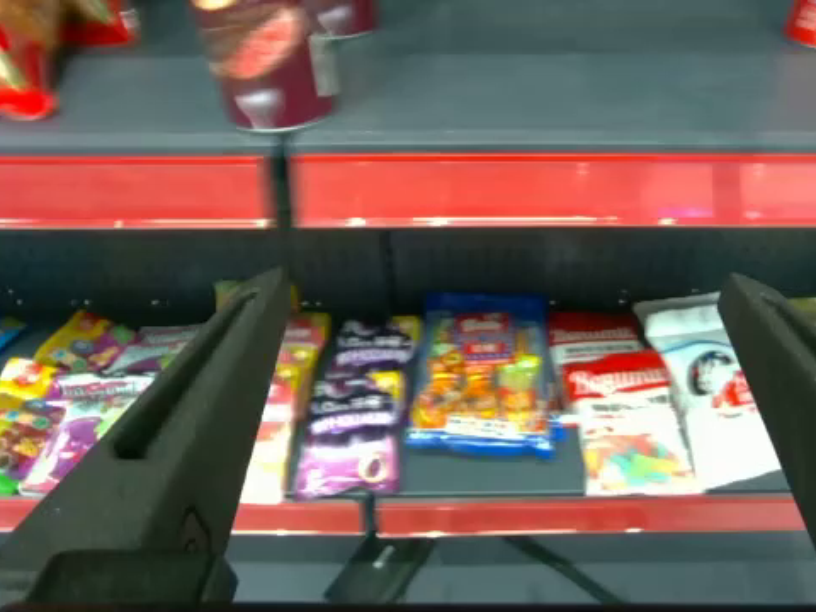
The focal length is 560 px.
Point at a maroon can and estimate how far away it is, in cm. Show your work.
Position in the image: (269, 53)
Endpoints: (215, 72), (328, 40)
Size in pixels = √((328 − 215)² + (72 − 40)²) = 117 px
Real size ≈ 6.5 cm
Depth = focal length × real size / size in pixels = 560 × 6.5 / 117 = 31.1 cm
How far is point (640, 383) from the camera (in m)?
0.661
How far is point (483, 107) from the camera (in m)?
0.347
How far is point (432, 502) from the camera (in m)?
0.609
